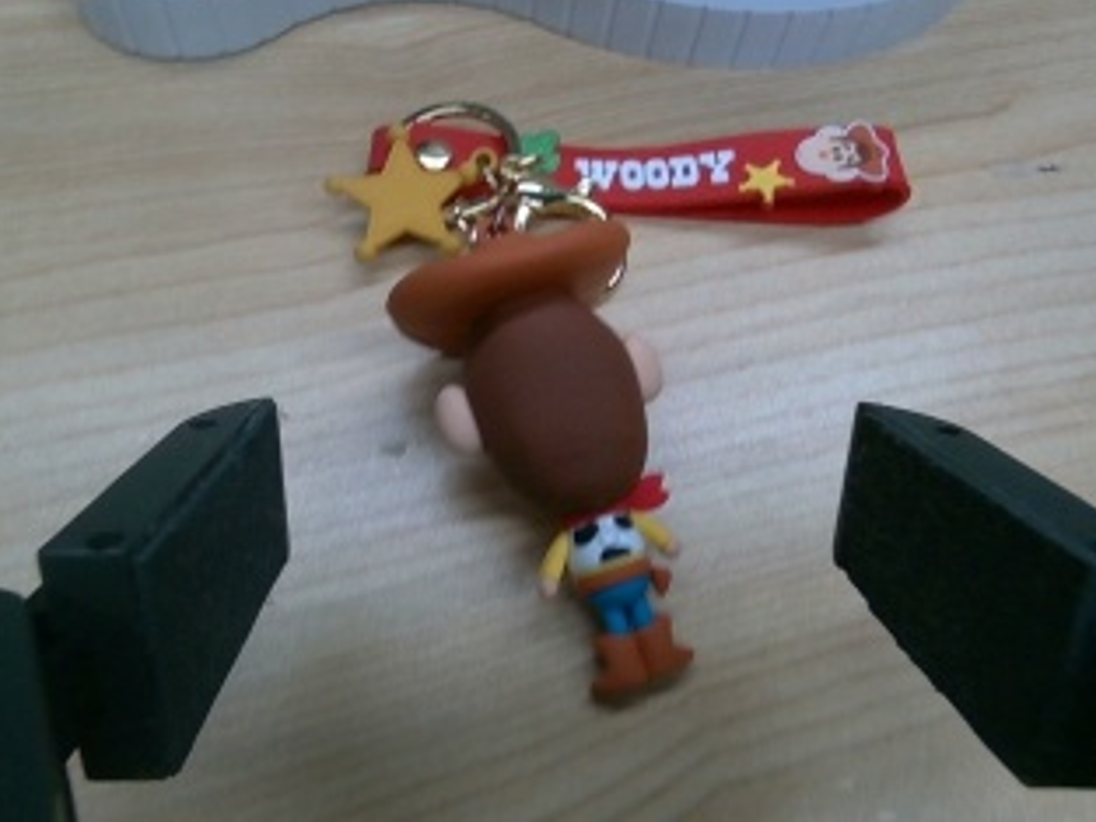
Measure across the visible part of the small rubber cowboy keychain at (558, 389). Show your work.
Real size ≈ 3.6 cm
Edge pixels: (453, 439), (650, 347)
Apparent size = √((650 - 453)² + (439 - 347)²) = 217 px
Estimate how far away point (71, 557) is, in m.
0.061
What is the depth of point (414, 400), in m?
0.137
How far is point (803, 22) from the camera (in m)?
0.175
